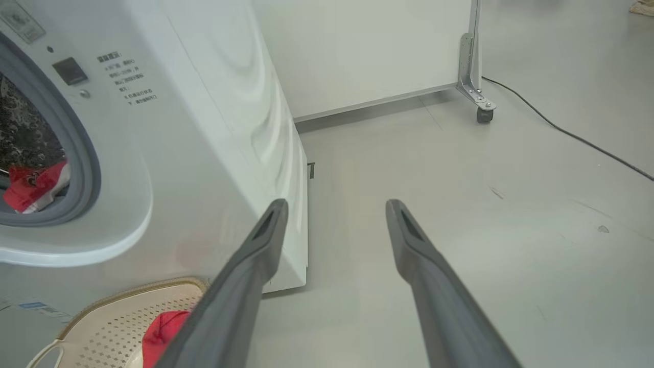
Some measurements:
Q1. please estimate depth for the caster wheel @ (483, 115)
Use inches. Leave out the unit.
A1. 27.7

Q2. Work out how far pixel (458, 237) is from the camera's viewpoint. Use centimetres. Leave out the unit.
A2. 48.2

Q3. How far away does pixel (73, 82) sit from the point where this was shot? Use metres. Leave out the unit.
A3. 0.209

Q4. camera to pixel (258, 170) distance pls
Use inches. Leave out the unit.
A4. 13.6

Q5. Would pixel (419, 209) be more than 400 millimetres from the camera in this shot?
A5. Yes

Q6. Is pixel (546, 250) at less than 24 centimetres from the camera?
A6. No

